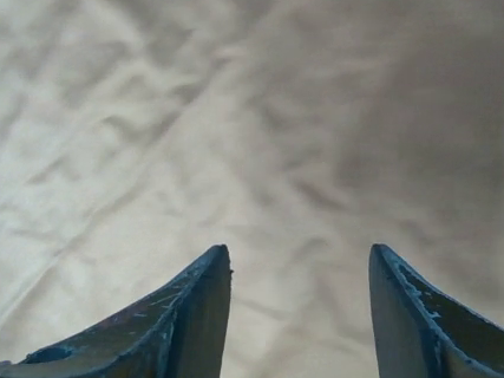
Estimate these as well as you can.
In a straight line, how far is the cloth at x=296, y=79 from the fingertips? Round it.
8 cm
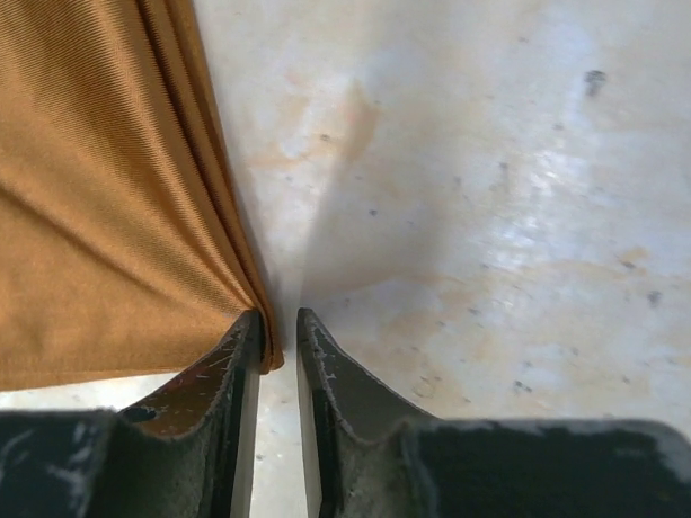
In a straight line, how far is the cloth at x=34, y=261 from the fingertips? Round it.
9 cm
